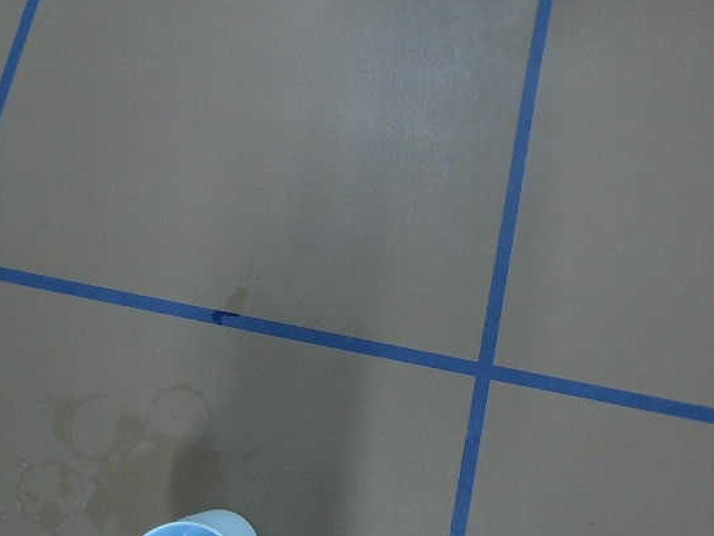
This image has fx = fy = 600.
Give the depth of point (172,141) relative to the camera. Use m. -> 0.44 m
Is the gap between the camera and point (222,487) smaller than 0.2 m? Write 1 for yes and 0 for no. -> 0
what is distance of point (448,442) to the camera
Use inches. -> 16 in
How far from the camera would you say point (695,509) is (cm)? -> 40 cm
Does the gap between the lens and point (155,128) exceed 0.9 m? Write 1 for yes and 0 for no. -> 0
